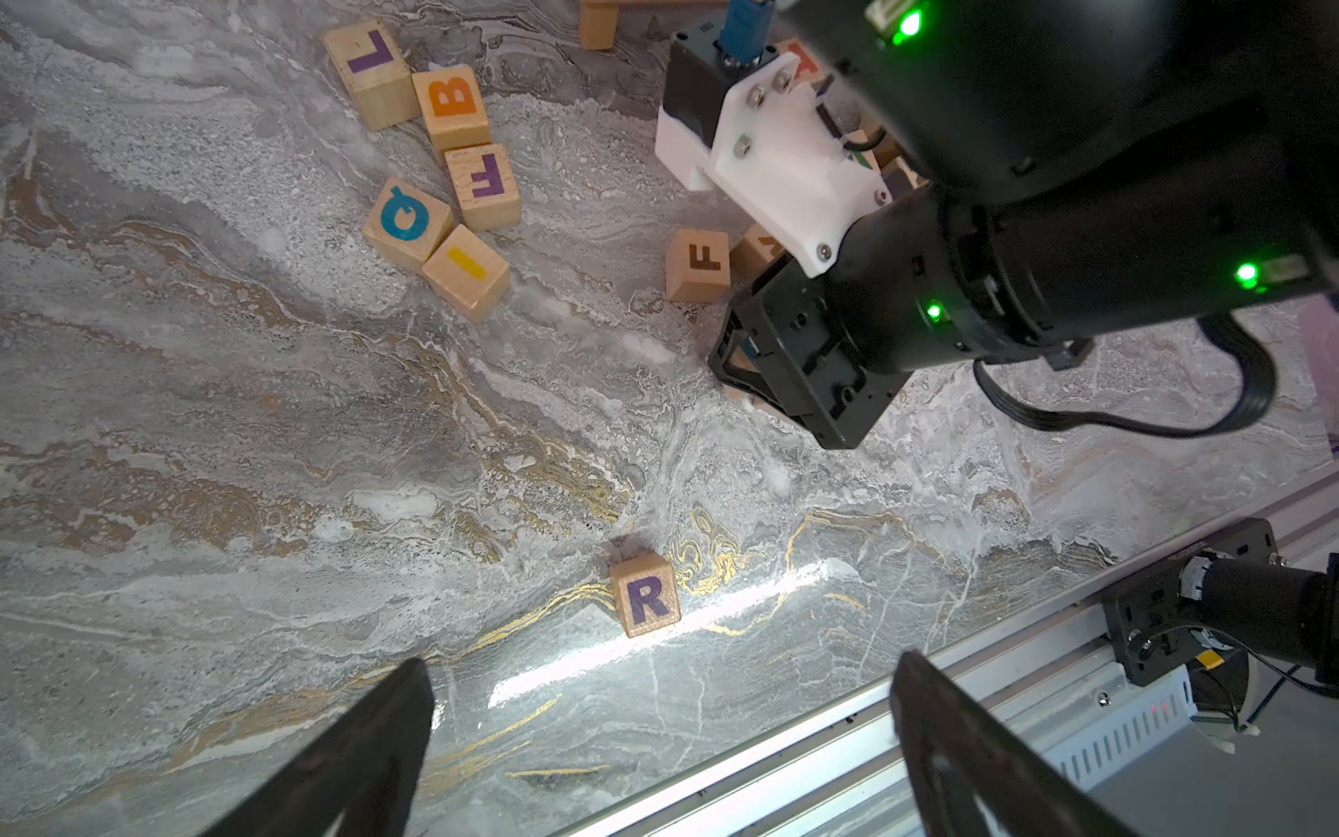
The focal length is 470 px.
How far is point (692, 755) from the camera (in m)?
0.270
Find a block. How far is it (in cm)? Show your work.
Position in the image: (365, 54)
Opposite edges: (346, 87), (402, 58)
Apparent size = √((402 - 346)² + (87 - 58)²) = 63 px
Real size ≈ 3.0 cm
Depth = focal length · real size / apparent size = 470 · 3.0 / 63 = 22.4 cm
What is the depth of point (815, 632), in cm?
29.7
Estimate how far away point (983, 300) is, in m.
0.137
